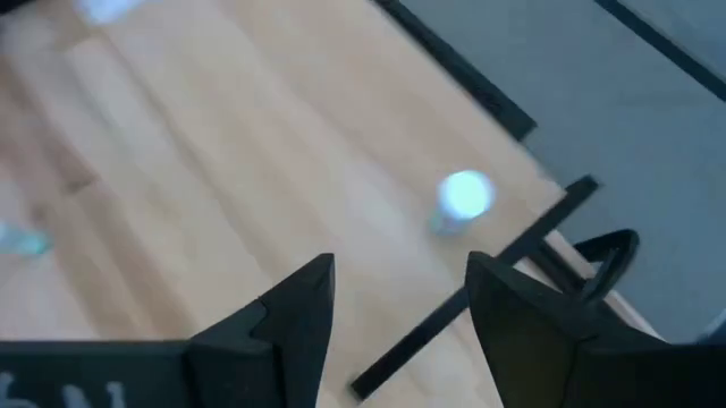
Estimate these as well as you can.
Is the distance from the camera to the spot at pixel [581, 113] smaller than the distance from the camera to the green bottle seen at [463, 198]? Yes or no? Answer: No
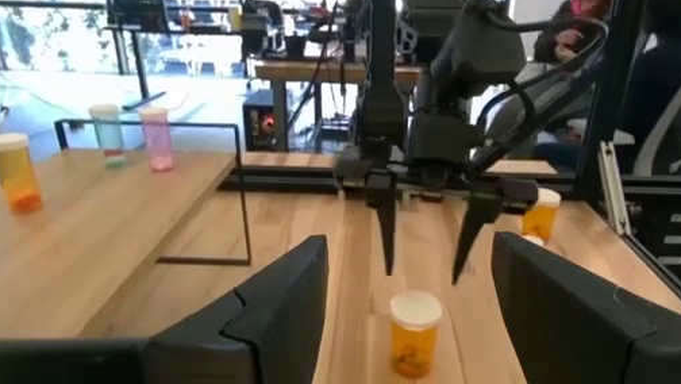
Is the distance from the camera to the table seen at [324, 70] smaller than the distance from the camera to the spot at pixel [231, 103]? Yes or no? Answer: Yes
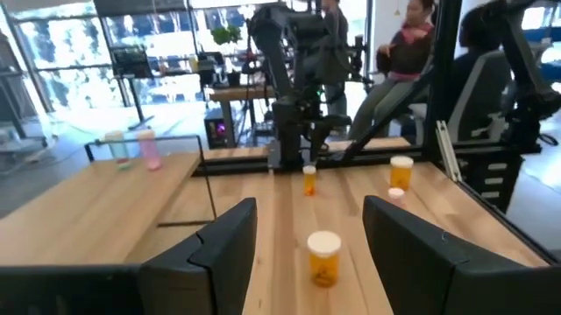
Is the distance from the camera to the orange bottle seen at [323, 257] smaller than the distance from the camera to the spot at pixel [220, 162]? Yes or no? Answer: Yes
